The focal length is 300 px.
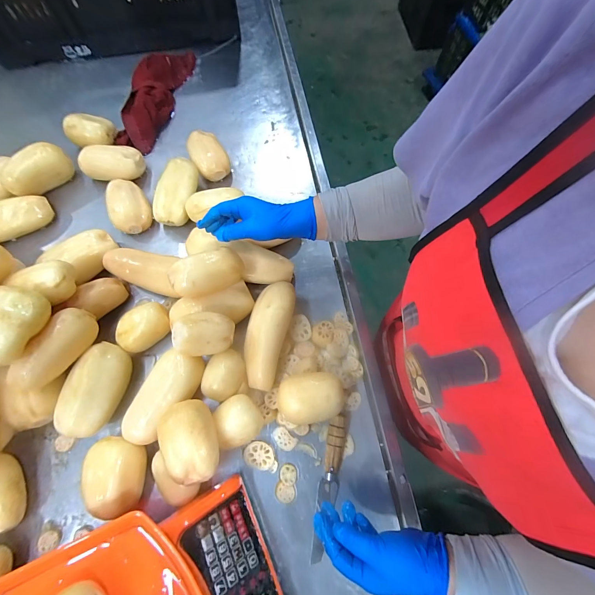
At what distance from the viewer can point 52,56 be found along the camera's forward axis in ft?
2.509

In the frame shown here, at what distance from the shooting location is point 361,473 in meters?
0.453

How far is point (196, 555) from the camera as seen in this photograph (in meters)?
0.356

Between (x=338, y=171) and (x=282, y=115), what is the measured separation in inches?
42.01

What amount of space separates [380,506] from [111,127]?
2.889 feet

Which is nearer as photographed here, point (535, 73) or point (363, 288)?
point (535, 73)

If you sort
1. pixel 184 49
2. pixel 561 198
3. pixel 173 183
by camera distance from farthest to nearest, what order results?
pixel 184 49, pixel 173 183, pixel 561 198

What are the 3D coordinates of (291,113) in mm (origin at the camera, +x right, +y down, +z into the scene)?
(-14, -428, 704)

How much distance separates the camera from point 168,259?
1.736 feet

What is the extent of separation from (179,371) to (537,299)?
42.8 cm

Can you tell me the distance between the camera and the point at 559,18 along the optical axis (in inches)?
6.31

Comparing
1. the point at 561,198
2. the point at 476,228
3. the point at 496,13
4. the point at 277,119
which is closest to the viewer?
the point at 561,198

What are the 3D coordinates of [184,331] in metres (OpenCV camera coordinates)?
(-0.161, 0.048, 0.419)

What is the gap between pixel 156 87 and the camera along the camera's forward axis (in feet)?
2.282

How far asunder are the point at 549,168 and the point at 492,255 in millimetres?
56

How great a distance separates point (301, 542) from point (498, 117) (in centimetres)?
53.5

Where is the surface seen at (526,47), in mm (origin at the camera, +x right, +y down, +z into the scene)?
(129, -141, 175)

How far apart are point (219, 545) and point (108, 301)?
1.349 feet

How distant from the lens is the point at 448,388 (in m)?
0.239

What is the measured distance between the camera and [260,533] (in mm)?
411

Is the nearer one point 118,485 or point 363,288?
point 118,485

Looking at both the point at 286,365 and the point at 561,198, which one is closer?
the point at 561,198

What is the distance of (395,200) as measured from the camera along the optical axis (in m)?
0.405
